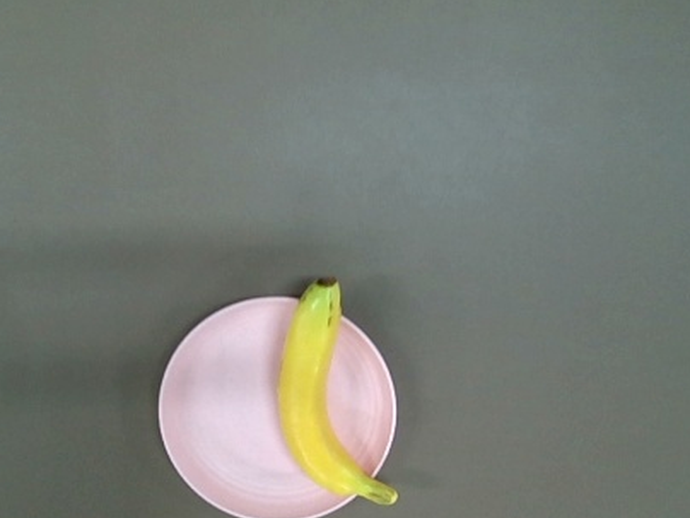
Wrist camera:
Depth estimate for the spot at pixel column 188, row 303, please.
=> Somewhere near 54.9 cm.
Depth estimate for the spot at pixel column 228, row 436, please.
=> Somewhere near 55.7 cm.
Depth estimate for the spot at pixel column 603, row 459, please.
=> Somewhere near 58.6 cm.
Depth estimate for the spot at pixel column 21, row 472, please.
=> Somewhere near 55.7 cm.
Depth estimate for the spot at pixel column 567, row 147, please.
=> Somewhere near 55.2 cm.
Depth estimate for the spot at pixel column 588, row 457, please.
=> Somewhere near 58.5 cm.
